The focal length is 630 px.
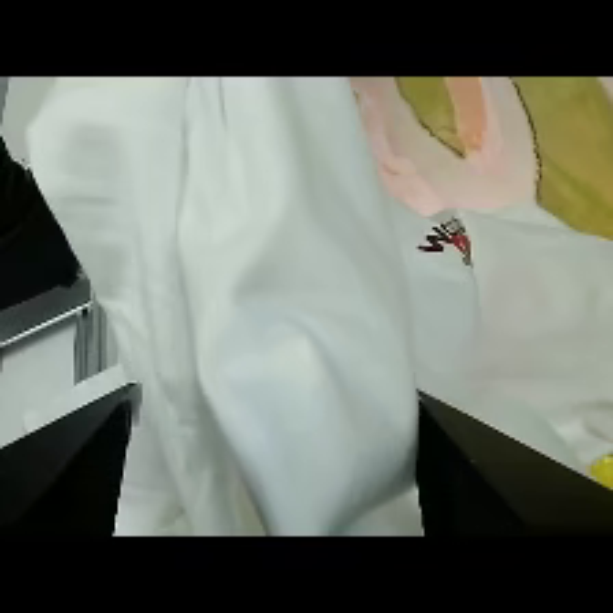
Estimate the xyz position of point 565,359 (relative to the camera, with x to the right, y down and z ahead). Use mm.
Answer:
(171, 11, 360)

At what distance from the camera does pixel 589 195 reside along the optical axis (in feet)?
1.389

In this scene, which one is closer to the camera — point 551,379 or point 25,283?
point 551,379

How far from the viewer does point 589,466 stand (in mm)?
331

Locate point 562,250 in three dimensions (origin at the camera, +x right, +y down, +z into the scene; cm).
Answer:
(18.6, -5.6, 39.4)

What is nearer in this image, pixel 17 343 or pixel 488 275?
pixel 488 275

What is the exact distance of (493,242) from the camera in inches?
15.95

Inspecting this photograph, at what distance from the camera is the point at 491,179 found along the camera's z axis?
47.1cm

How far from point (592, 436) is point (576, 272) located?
106mm

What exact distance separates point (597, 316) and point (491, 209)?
0.122 m

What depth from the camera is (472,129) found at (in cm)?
50.7

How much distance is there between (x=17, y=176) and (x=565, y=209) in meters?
0.461

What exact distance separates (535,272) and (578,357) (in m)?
0.062

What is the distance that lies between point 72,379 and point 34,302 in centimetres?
11.1

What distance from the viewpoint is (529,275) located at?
1.284ft

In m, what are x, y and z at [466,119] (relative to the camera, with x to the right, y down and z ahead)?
(0.164, -0.182, 0.515)

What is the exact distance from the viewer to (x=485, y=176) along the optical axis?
1.556 feet

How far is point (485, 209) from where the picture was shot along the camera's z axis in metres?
0.457

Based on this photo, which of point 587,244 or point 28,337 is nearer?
point 587,244

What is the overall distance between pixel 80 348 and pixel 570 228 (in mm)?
412

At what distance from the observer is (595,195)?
1.383ft
